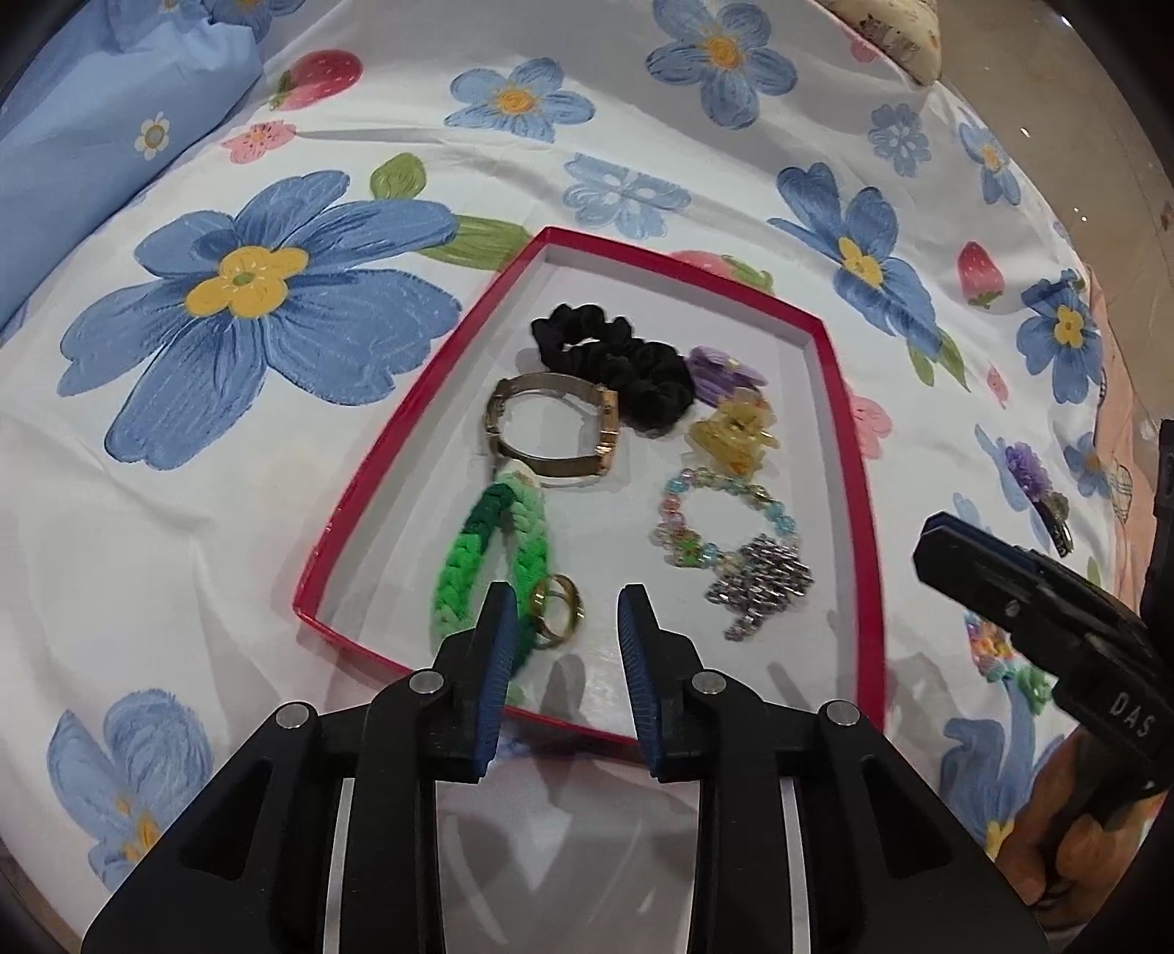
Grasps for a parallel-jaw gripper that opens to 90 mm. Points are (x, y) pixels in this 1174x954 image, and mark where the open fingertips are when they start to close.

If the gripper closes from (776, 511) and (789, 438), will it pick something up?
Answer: No

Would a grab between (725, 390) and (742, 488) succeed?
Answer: Yes

